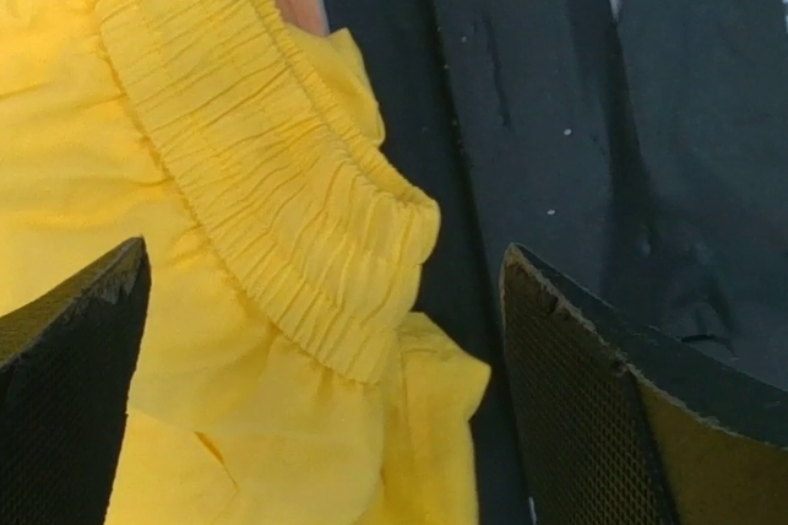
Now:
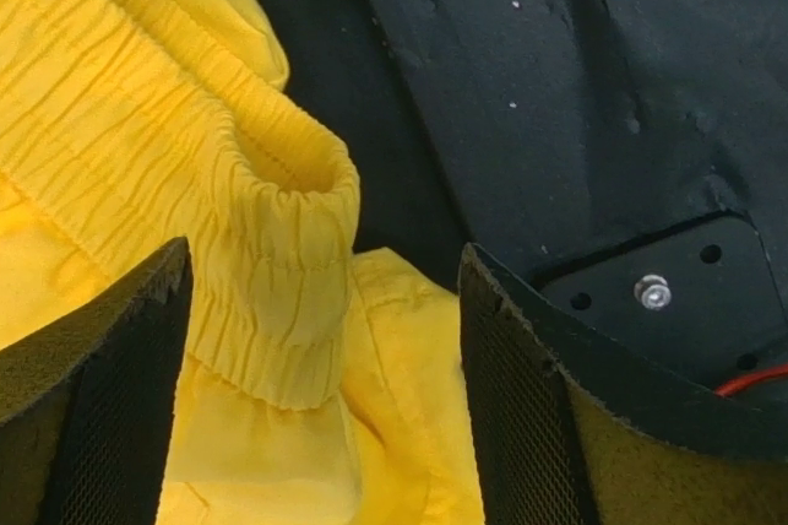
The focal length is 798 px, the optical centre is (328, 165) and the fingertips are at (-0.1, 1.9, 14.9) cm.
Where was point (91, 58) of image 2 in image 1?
[248, 82]
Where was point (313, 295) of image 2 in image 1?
[401, 286]
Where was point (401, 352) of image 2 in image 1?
[425, 392]
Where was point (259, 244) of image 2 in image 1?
[367, 238]
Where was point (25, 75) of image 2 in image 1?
[195, 84]
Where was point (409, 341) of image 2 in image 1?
[434, 383]
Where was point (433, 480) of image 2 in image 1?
out of view
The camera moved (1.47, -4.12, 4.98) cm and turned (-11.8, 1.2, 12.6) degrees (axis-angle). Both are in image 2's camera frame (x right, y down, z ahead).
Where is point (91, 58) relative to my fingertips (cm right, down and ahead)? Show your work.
Same point in image 1: (248, 82)
Lens distortion: small
With the camera's turn undone = (248, 82) rotated by (11.8, -1.2, -12.6) degrees = (192, -67)
Parallax in y = -67 - 58 = -125 px
Pixels from centre = -67 - 165 = -232 px
Depth = (focal length × move down - pixels from centre × move ahead) / parallax = (798 × (-4.12) - (-232) × 4.98) / (-125) = (-3287.76 - (-1155.36)) / (-125) = -2132.4 / (-125) = 17.1 cm
Right of the camera = (x - centre x) × depth / focal length = (91 - 328) × 17.1 / 798 = -5.1 cm
Down from the camera = (y - centre y) × depth / focal length = (58 - 165) × 17.1 / 798 = -2.3 cm
From the fingertips = (right, down, depth) - fingertips = (-5.1, -2.3, 17.1) - (-0.1, 1.9, 14.9) = (-5.0, -4.2, 2.2) cm
Is that point where the fingertips would close? no
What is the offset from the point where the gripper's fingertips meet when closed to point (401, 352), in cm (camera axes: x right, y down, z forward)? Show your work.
Same point in image 1: (425, 392)
Lens distortion: small
With the camera's turn undone = (425, 392) rotated by (11.8, -1.2, -12.6) degrees = (433, 199)
Parallax in y = 199 - 352 = -153 px
Pixels from centre = 199 - 165 = 34 px
Depth = (focal length × move down - pixels from centre × move ahead) / parallax = (798 × (-4.12) - 34 × 4.98) / (-153) = (-3287.76 - 169.32) / (-153) = -3457.08 / (-153) = 22.6 cm
Right of the camera = (x - centre x) × depth / focal length = (401 - 328) × 22.6 / 798 = 2.1 cm
Down from the camera = (y - centre y) × depth / focal length = (352 - 165) × 22.6 / 798 = 5.3 cm
From the fingertips = (right, down, depth) - fingertips = (2.1, 5.3, 22.6) - (-0.1, 1.9, 14.9) = (2.2, 3.4, 7.7) cm
Is that point where the fingertips would close? no
